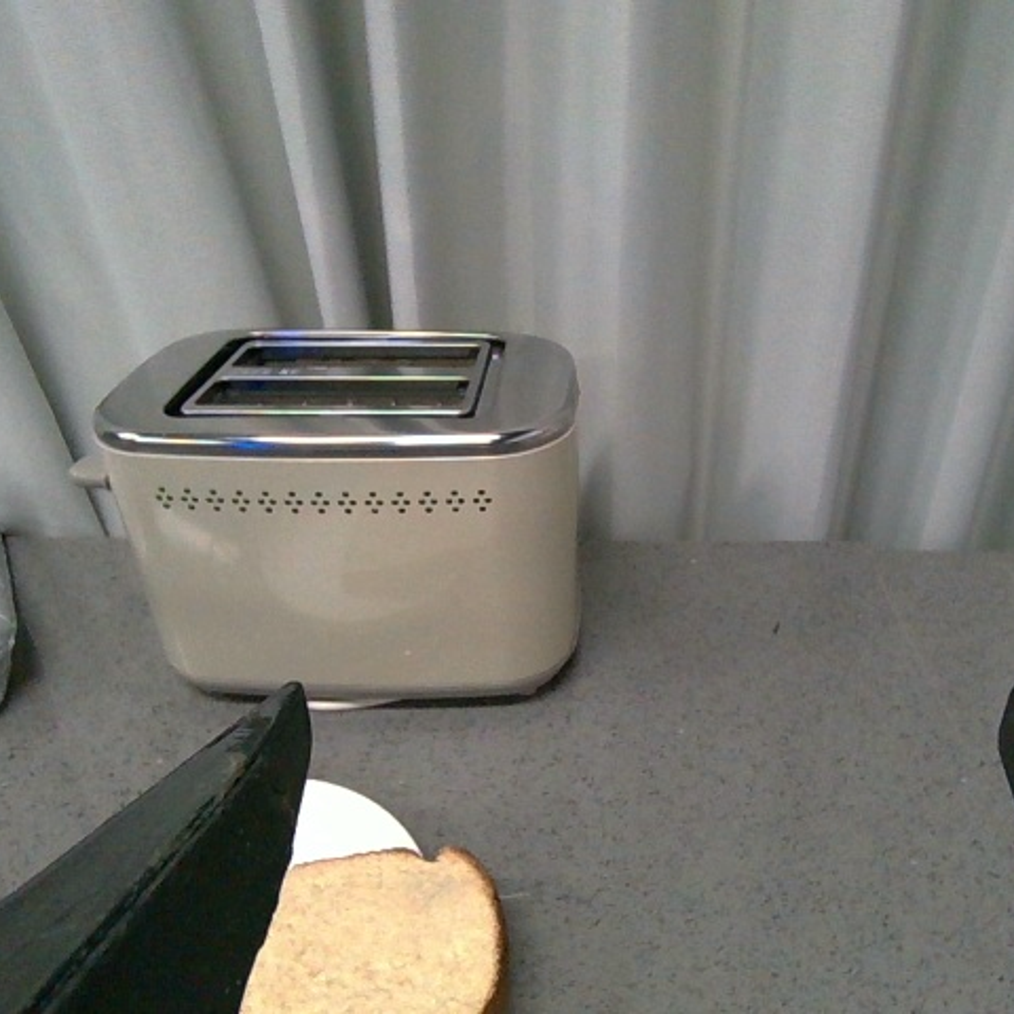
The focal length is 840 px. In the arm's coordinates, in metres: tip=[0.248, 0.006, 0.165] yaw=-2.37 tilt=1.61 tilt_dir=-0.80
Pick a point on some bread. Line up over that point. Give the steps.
Bread: pixel (391, 930)
Going straight down, the gripper lands: below the image
Error right in the image: about -0.090 m
Error up in the image: about 0.147 m
Image right, in the arm's axes = (cos(yaw), sin(yaw)) = (cos(-2.37), sin(-2.37)) = (-0.717, -0.697)
Image up, in the arm's axes = (-sin(yaw), cos(yaw)) = (0.697, -0.717)
Move = error right * image right + error up * image up = -0.090 * (-0.717, -0.697) + 0.147 * (0.697, -0.717) = (0.167, -0.043) m
Target = tip + move = (0.248, 0.006) + (0.167, -0.043) = (0.415, -0.037) m
Length of the move = sqrt(0.167^2 + (-0.043)^2) = 0.172 m
Lined up before moving (within 0.02 m)? 0.172 >= 0.02, so no
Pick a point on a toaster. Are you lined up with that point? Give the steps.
Toaster: pixel (349, 501)
Going straight down, the gripper lands: below the image
Error right in the image: about -0.121 m
Error up in the image: about 0.292 m
Image right, in the arm's axes = (cos(yaw), sin(yaw)) = (cos(-2.37), sin(-2.37)) = (-0.717, -0.697)
Image up, in the arm's axes = (-sin(yaw), cos(yaw)) = (0.697, -0.717)
Move = error right * image right + error up * image up = -0.121 * (-0.717, -0.697) + 0.292 * (0.697, -0.717) = (0.290, -0.125) m
Target = tip + move = (0.248, 0.006) + (0.290, -0.125) = (0.538, -0.119) m
Length of the move = sqrt(0.290^2 + (-0.125)^2) = 0.316 m
Lined up (within 0.02 m)? 0.316 >= 0.02, so no
